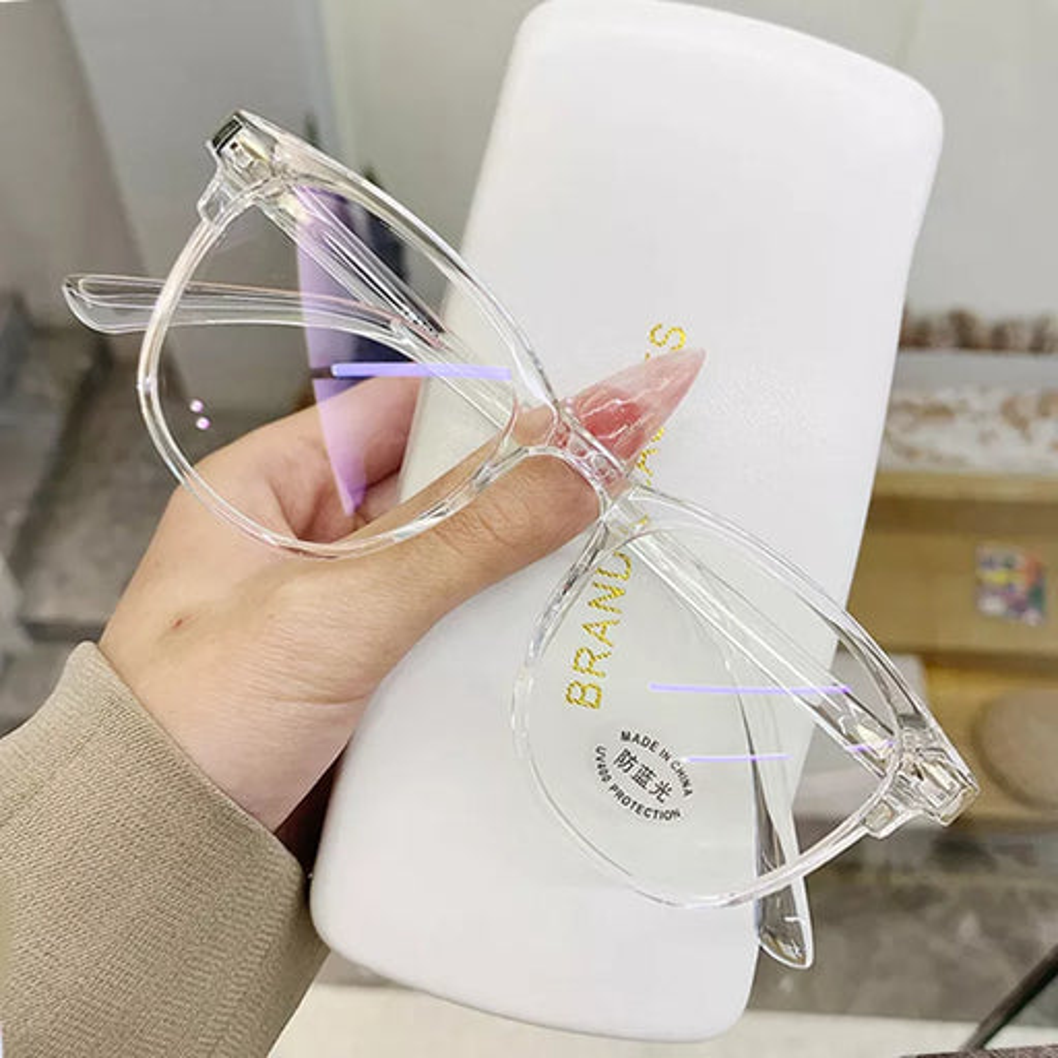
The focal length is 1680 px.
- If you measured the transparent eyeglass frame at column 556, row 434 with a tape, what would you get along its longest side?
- I make the transparent eyeglass frame at column 556, row 434 about 5.3 in.
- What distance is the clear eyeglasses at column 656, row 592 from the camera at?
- Estimated at 9.4 in.
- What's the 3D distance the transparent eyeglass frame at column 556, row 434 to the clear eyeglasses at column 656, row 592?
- ~1.1 in
